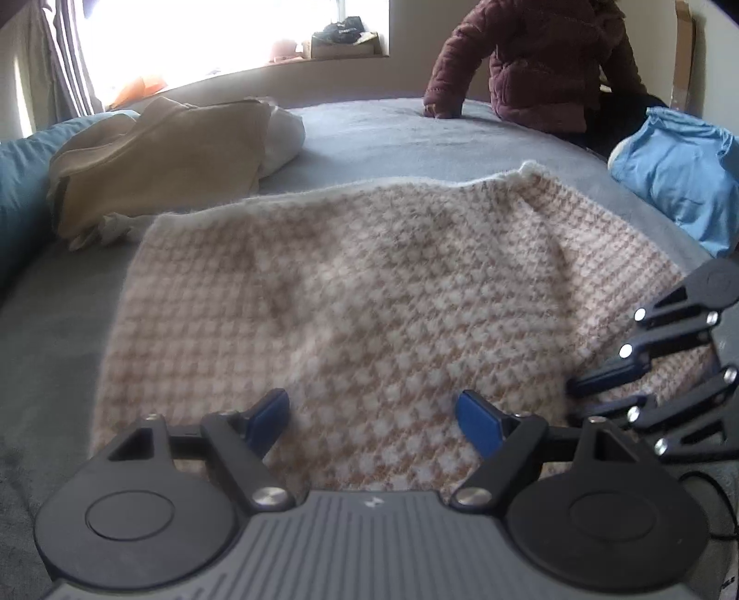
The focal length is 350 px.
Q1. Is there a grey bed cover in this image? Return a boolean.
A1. True

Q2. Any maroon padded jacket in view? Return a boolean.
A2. True

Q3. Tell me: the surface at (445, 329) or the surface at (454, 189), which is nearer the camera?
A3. surface at (445, 329)

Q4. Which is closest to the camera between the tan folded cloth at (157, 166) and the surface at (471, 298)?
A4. surface at (471, 298)

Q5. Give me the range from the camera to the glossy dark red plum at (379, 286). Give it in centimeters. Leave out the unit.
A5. Not found

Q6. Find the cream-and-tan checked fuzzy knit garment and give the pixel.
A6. (370, 286)

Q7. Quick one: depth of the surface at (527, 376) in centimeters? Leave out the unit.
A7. 18.4

